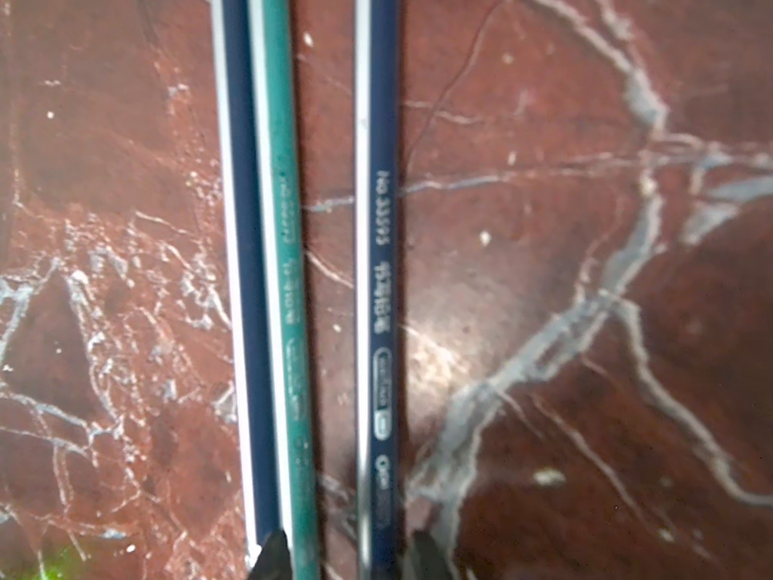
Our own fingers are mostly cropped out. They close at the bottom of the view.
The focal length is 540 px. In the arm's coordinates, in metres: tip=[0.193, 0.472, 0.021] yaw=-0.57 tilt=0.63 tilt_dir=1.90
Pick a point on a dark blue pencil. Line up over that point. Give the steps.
Dark blue pencil: pixel (379, 211)
Where the gripper would land: (361, 545)
Offset right in the picture: about 0.004 m
Offset up in the picture: about 0.056 m
Picture right, in the arm's axes = (cos(yaw), sin(yaw)) = (cos(-0.57), sin(-0.57)) = (0.842, -0.540)
Picture up, in the arm's axes = (-sin(yaw), cos(yaw)) = (0.540, 0.842)
Move = offset right * picture right + offset up * picture up = 0.004 * (0.842, -0.540) + 0.056 * (0.540, 0.842) = (0.034, 0.045) m
Goal = tip + move = (0.193, 0.472) + (0.034, 0.045) = (0.227, 0.517) m
Length of the move = sqrt(0.034^2 + 0.045^2) = 0.056 m
Lined up already (within 0.02 m)? 0.056 >= 0.02, so no
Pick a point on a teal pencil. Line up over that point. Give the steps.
Teal pencil: pixel (279, 211)
Where the gripper would land: (361, 545)
Offset right in the picture: about -0.015 m
Offset up in the picture: about 0.056 m
Picture right, in the arm's axes = (cos(yaw), sin(yaw)) = (cos(-0.57), sin(-0.57)) = (0.842, -0.540)
Picture up, in the arm's axes = (-sin(yaw), cos(yaw)) = (0.540, 0.842)
Move = offset right * picture right + offset up * picture up = -0.015 * (0.842, -0.540) + 0.056 * (0.540, 0.842) = (0.018, 0.055) m
Goal = tip + move = (0.193, 0.472) + (0.018, 0.055) = (0.211, 0.527) m
Length of the move = sqrt(0.018^2 + 0.055^2) = 0.058 m
Lined up already (within 0.02 m)? 0.058 >= 0.02, so no
